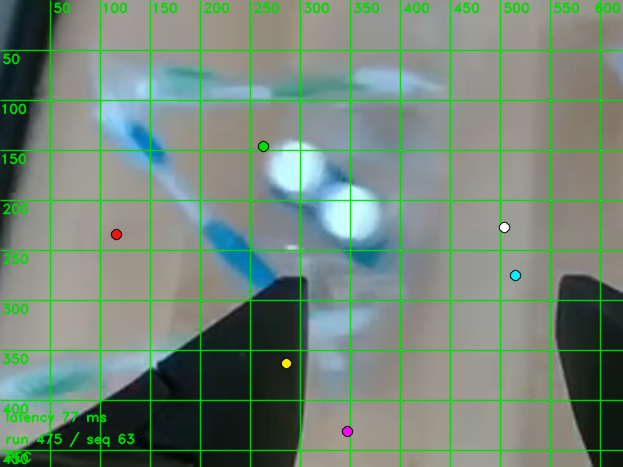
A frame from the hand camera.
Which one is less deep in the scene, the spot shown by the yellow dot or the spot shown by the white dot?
It's the spot shown by the yellow dot.
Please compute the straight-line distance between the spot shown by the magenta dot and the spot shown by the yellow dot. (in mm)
295 millimeters or so.
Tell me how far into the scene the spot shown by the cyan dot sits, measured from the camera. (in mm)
Estimated at 368 millimeters.
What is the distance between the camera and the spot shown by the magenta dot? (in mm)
373 millimeters, roughly.
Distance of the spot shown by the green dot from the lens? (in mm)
Around 414 millimeters.
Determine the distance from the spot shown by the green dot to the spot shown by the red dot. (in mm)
Approximately 97 millimeters.
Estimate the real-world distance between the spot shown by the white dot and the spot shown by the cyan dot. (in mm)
Around 25 millimeters, point to point.
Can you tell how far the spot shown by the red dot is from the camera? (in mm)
Looks like 423 millimeters.
